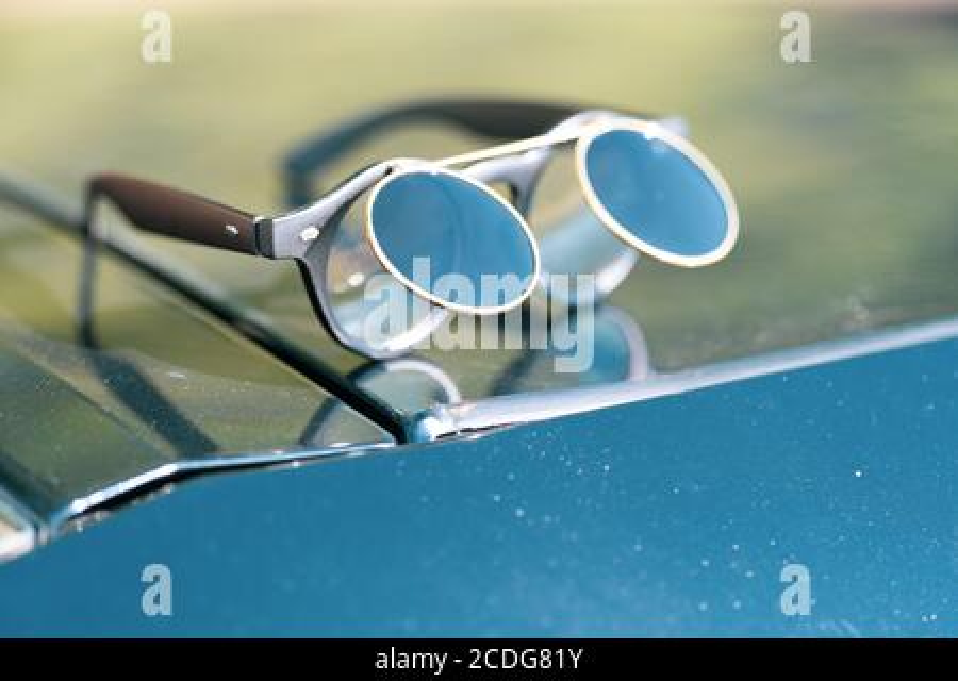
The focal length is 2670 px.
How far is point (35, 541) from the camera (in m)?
0.597
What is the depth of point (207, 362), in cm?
68.4
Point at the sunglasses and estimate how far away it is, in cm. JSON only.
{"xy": [458, 211], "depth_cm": 69.3}
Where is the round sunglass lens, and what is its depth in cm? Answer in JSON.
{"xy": [452, 241], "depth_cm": 68.7}
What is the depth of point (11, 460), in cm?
62.2
